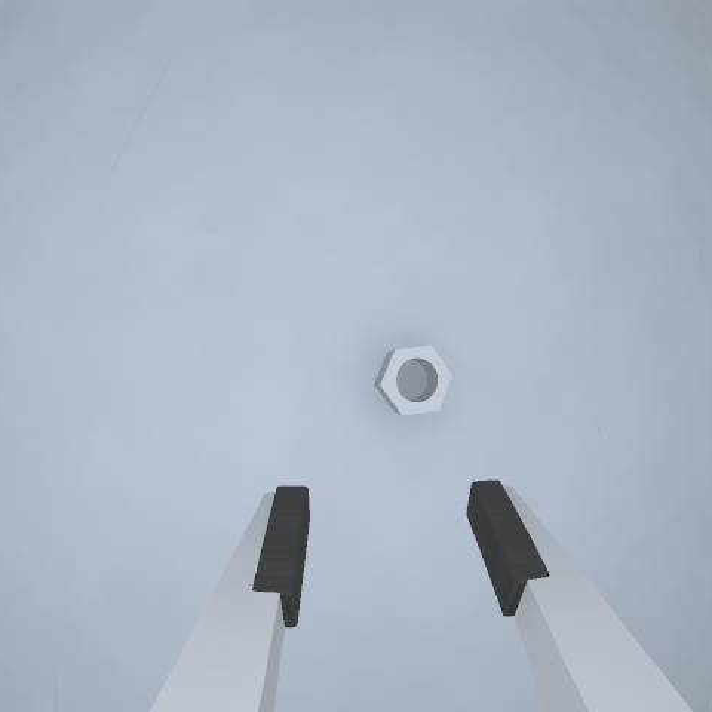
Prompt: distance from fingertips to the nut? Tell me briefly.
Response: Around 8.2 centimeters to the nut.

Prompt: distance from fingertips to the point at (92,396)? Tell me briefly.
Response: Around 13.7 centimeters to the point at (92,396).

Prompt: distance from fingertips to the point at (109,181)? Tell me briefly.
Response: Around 18.0 centimeters to the point at (109,181).

Prompt: distance from fingertips to the point at (327,134)? Tell me briefly.
Response: Around 16.0 centimeters to the point at (327,134).

